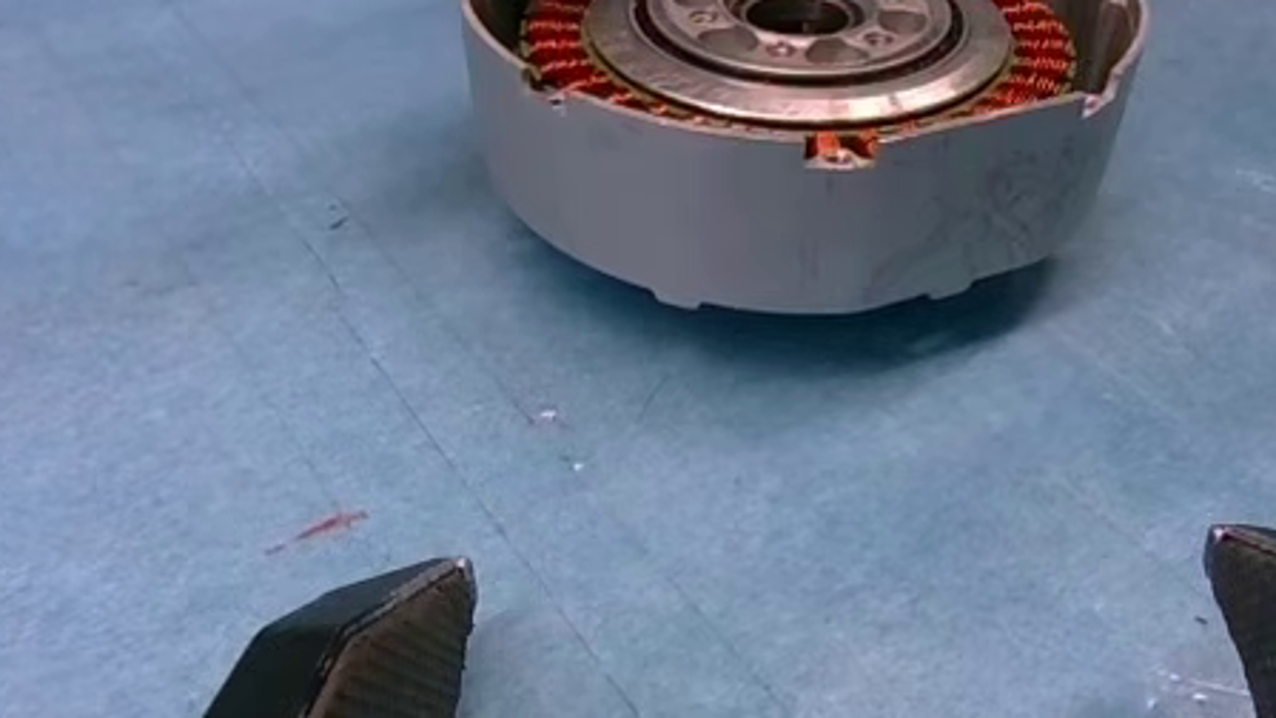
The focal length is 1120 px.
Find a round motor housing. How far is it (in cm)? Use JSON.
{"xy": [833, 86], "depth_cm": 13.9}
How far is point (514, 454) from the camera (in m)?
0.130
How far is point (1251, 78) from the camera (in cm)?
20.8
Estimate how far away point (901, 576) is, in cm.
12.1
